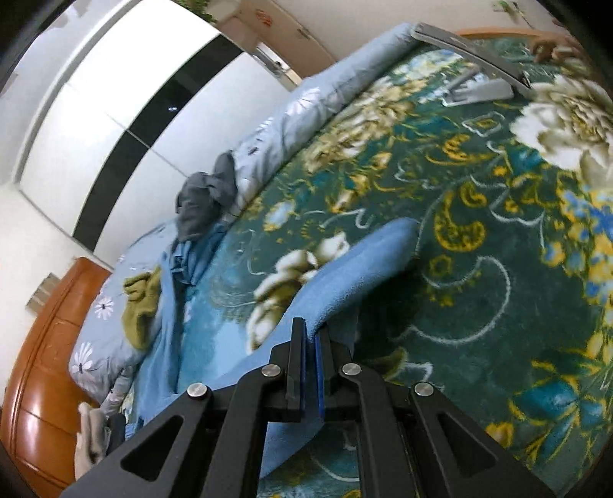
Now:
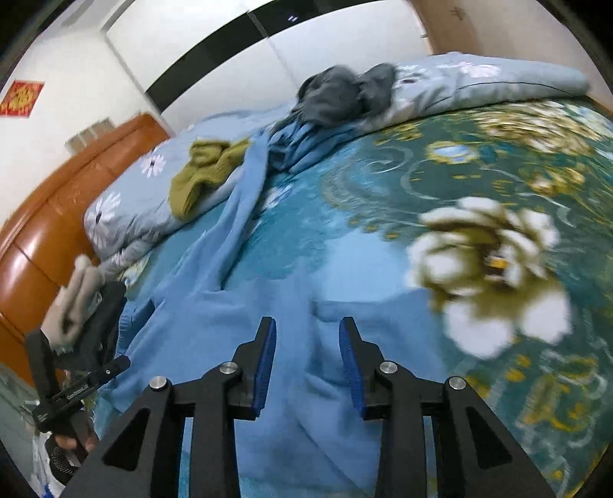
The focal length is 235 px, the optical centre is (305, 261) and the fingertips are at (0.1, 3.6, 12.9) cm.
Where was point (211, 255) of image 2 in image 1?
[160, 373]
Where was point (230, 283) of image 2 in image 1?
[179, 387]
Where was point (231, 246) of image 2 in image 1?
[168, 362]
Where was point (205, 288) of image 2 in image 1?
[164, 397]
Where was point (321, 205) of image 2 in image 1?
[210, 308]
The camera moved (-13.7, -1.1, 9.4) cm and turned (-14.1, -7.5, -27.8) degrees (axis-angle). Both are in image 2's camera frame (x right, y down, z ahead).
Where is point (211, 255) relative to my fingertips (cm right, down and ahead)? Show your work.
In image 1: (160, 373)
Lens distortion: too large to triangulate
Depth by eye ~ 32.5 cm
Right of the camera ~ -13.7 cm
Down from the camera ~ -0.9 cm
Offset = (right, down, depth) - fingertips = (-13.7, -0.9, 32.5) - (0.1, 3.6, 12.9) = (-13.8, -4.5, 19.6) cm
Between the fingers? no
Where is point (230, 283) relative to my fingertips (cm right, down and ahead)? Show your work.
In image 1: (179, 387)
Lens distortion: too large to triangulate
Depth by eye ~ 29.9 cm
Right of the camera ~ -9.9 cm
Down from the camera ~ 2.9 cm
Offset = (right, down, depth) - fingertips = (-9.9, 2.9, 29.9) - (0.1, 3.6, 12.9) = (-10.0, -0.7, 17.0) cm
Between the fingers? no
